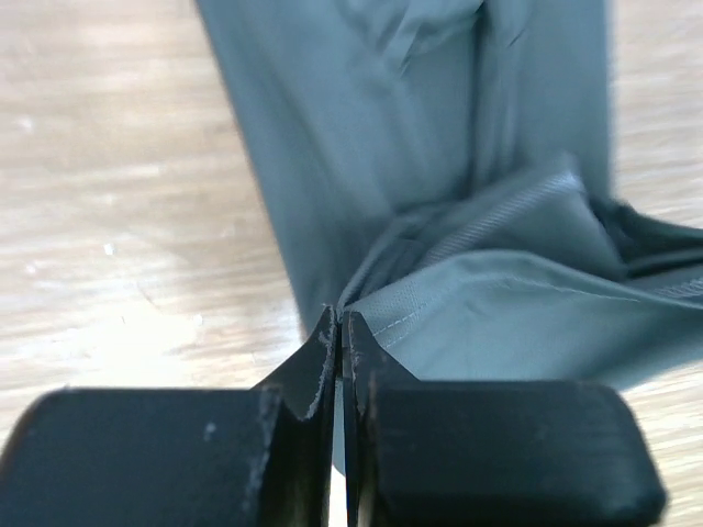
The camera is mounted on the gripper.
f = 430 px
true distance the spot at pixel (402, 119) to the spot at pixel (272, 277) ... 4.5 inches.
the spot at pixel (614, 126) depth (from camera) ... 10.5 inches.
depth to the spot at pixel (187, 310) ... 9.5 inches.
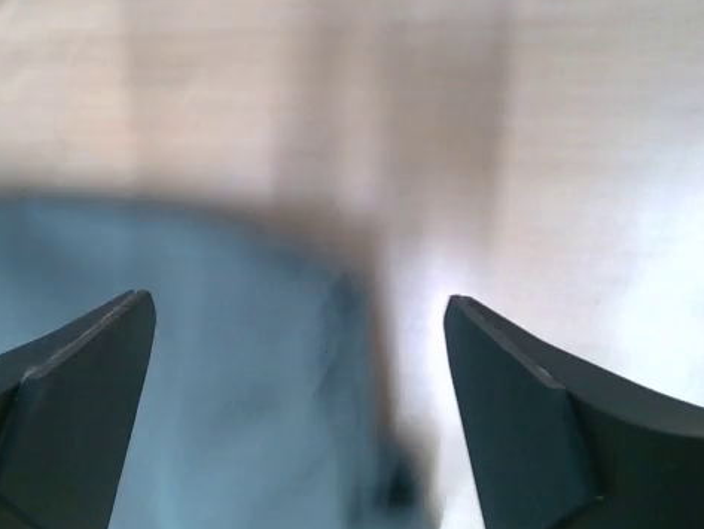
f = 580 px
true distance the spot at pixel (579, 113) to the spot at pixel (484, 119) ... 1.1 inches.
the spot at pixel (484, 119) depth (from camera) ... 7.6 inches.
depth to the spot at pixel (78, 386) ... 3.8 inches.
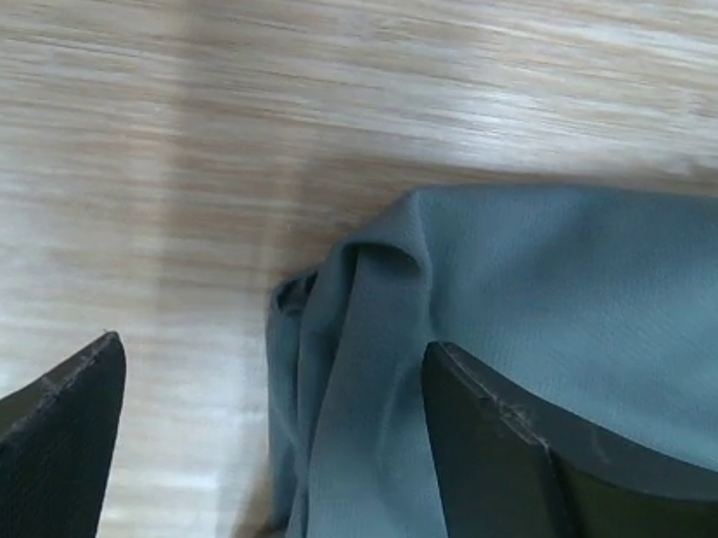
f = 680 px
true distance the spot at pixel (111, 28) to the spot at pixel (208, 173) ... 1.5 inches.
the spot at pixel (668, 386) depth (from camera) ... 6.7 inches.
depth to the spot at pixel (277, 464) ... 7.2 inches.
